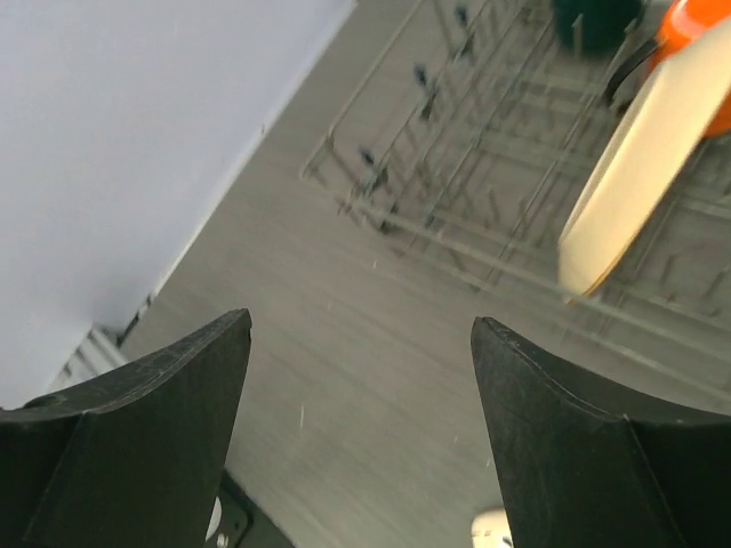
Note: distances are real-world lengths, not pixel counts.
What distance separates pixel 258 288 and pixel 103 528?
0.508 metres

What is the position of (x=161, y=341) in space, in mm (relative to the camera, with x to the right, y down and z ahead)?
(-280, 94, 606)

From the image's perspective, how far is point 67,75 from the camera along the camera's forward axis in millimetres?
518

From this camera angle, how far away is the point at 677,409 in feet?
0.238

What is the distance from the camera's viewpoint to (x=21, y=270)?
0.566 metres

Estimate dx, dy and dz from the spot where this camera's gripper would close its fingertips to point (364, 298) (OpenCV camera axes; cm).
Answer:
(0.0, 1.0, 35.3)

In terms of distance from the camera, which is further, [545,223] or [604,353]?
[545,223]

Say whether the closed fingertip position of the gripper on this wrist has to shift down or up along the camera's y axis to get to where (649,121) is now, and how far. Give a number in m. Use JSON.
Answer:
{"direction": "up", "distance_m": 0.100}

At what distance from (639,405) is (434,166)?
47.8cm

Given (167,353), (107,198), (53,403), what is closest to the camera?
(53,403)

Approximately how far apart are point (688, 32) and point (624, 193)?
189 millimetres

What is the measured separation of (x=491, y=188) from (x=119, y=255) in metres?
0.534

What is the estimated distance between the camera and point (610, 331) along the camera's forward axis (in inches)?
15.41

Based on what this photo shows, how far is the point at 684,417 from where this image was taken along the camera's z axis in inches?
2.51

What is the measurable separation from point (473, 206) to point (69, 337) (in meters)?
0.601

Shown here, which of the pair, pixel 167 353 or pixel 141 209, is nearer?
pixel 167 353

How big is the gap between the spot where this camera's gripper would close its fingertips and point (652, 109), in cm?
21.2

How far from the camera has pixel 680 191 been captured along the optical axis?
406 millimetres

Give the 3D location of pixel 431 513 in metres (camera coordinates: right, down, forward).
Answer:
(0.057, 0.214, 0.396)

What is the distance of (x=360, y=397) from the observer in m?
0.462

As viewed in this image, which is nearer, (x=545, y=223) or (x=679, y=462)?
(x=679, y=462)

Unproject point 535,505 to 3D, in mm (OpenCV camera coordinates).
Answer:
(35, 49, 94)

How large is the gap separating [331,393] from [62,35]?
1.642 feet

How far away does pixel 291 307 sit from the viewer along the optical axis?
53.9cm

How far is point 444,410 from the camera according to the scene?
42.4 cm

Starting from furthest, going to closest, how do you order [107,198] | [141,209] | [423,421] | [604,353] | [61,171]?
[141,209] → [107,198] → [61,171] → [423,421] → [604,353]

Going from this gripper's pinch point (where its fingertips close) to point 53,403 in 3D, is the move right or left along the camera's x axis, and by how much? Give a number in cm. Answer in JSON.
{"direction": "left", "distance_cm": 4.9}
